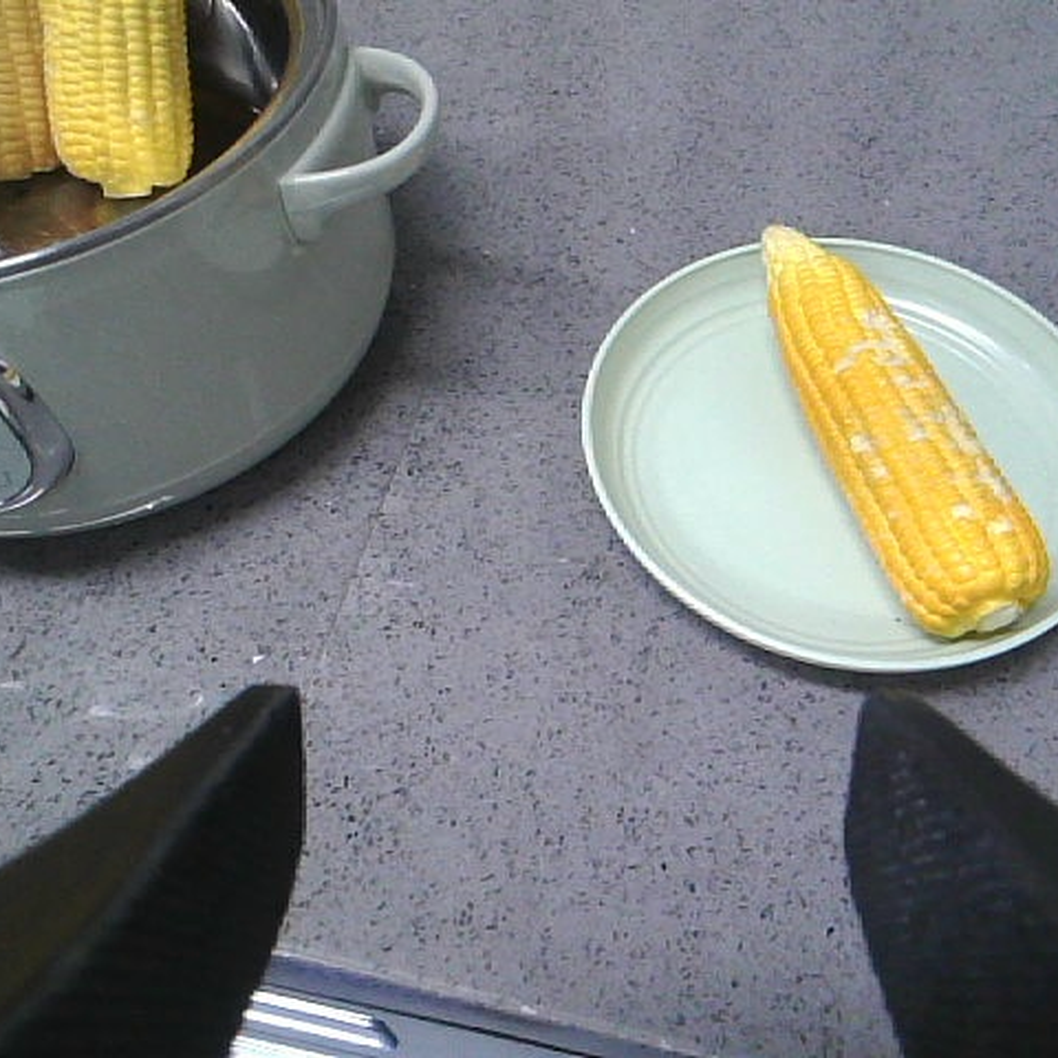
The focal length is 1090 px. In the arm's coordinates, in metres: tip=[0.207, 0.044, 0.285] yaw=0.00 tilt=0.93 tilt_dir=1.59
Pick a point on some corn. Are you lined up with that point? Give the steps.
Corn: pixel (957, 545)
Where the gripper would land if lowered straight down: (594, 1028)
Offset right in the image ~ 0.112 m
Offset up in the image ~ 0.132 m
Image right, in the arm's axes = (cos(yaw), sin(yaw)) = (cos(0.00), sin(0.00)) = (1.000, 0.000)
Image up, in the arm's axes = (-sin(yaw), cos(yaw)) = (0.000, 1.000)
Move = offset right * image right + offset up * image up = 0.112 * (1.000, 0.000) + 0.132 * (0.000, 1.000) = (0.112, 0.132) m
Target = tip + move = (0.207, 0.044) + (0.112, 0.132) = (0.319, 0.176) m
Distance to move = sqrt(0.112**2 + 0.132**2) = 0.173 m
Lined up (within 0.02 m)? 0.173 >= 0.02, so no
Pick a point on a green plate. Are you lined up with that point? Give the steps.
Green plate: pixel (713, 483)
Where the gripper would land if lowered straight down: (594, 1028)
Offset right in the image ~ 0.043 m
Offset up in the image ~ 0.182 m
Image right, in the arm's axes = (cos(yaw), sin(yaw)) = (cos(0.00), sin(0.00)) = (1.000, 0.000)
Image up, in the arm's axes = (-sin(yaw), cos(yaw)) = (0.000, 1.000)
Move = offset right * image right + offset up * image up = 0.043 * (1.000, 0.000) + 0.182 * (0.000, 1.000) = (0.043, 0.182) m
Target = tip + move = (0.207, 0.044) + (0.043, 0.182) = (0.250, 0.226) m
Distance to move = sqrt(0.043**2 + 0.182**2) = 0.187 m
Lined up (within 0.02 m)? 0.187 >= 0.02, so no
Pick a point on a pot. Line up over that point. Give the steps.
Pot: pixel (95, 358)
Where the gripper would land if lowered straight down: (594, 1028)
Offset right in the image ~ -0.144 m
Offset up in the image ~ 0.163 m
Image right, in the arm's axes = (cos(yaw), sin(yaw)) = (cos(0.00), sin(0.00)) = (1.000, 0.000)
Image up, in the arm's axes = (-sin(yaw), cos(yaw)) = (0.000, 1.000)
Move = offset right * image right + offset up * image up = -0.144 * (1.000, 0.000) + 0.163 * (0.000, 1.000) = (-0.144, 0.163) m
Target = tip + move = (0.207, 0.044) + (-0.144, 0.163) = (0.063, 0.207) m
Distance to move = sqrt((-0.144)**2 + 0.163**2) = 0.217 m
Lined up to begin with (within 0.02 m)? 0.217 >= 0.02, so no
